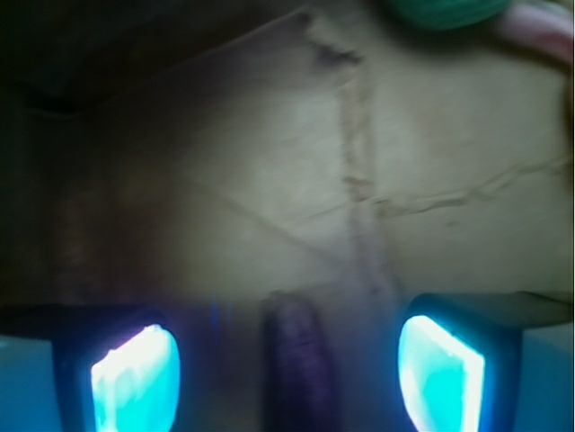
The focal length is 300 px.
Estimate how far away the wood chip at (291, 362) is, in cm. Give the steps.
Physical size ≈ 2.1 cm
Opposite edges: (264, 363), (333, 362)
Size in the image = √((333 − 264)² + (363 − 362)²) = 69 px
Distance from the camera = focal length × physical size / size in the image = 300 × 2.1 / 69 = 9.1 cm
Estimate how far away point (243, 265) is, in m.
0.09
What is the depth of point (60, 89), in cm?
8.3
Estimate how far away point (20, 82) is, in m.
0.07
